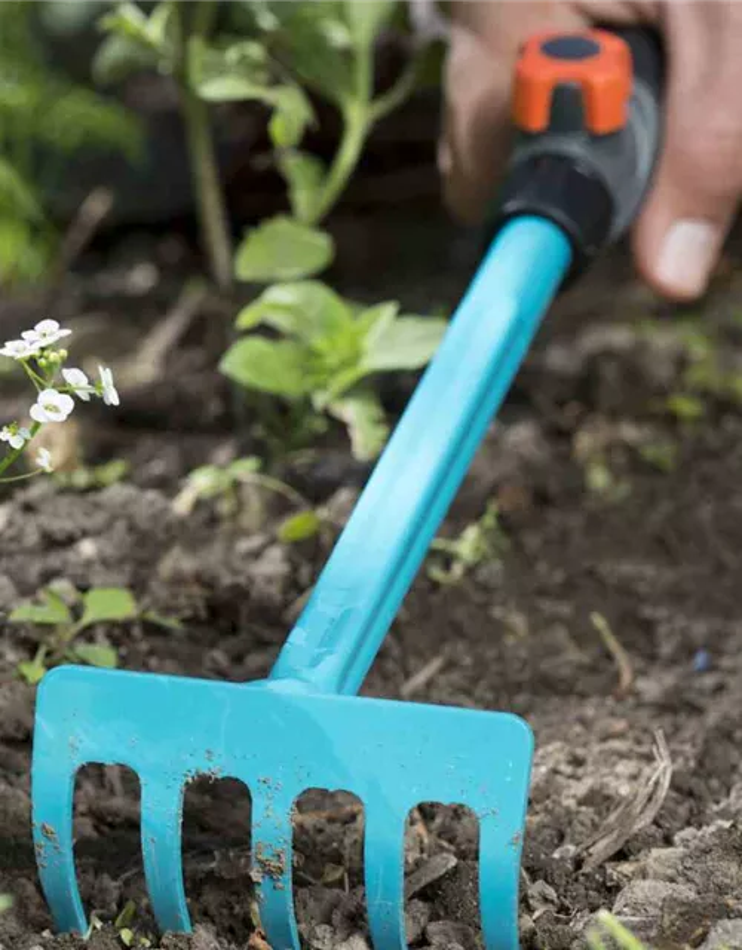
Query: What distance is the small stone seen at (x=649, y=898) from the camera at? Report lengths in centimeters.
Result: Around 42.4 centimeters.
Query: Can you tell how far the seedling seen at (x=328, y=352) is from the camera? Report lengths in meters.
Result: About 0.555 meters.
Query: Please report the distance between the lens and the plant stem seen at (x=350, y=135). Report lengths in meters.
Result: About 0.582 meters from the camera.
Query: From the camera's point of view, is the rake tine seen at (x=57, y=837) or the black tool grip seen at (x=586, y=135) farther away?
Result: the black tool grip
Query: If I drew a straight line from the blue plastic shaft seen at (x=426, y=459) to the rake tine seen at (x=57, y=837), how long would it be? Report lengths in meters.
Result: Looks like 0.121 meters.
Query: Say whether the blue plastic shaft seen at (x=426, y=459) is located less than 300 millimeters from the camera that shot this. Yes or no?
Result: No.
